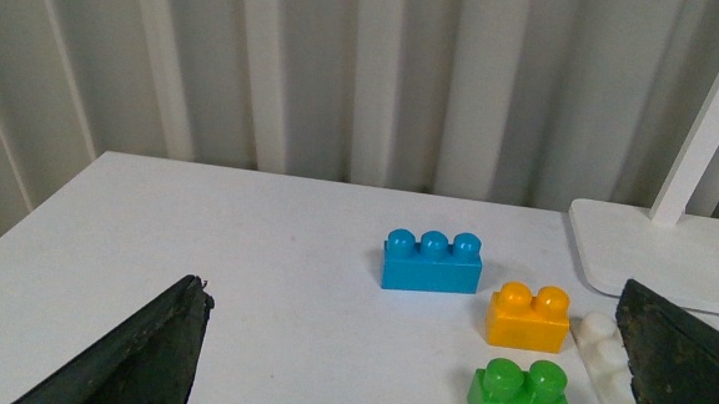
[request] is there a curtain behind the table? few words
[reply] Yes, a pleated curtain.
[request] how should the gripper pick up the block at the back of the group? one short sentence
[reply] Grip it across its narrow sides, below the round studs, and lift straight up.
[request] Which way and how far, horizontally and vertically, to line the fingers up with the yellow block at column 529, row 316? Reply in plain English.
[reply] You'd go 13.9 cm to the right and 23.7 cm down.
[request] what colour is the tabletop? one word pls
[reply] White
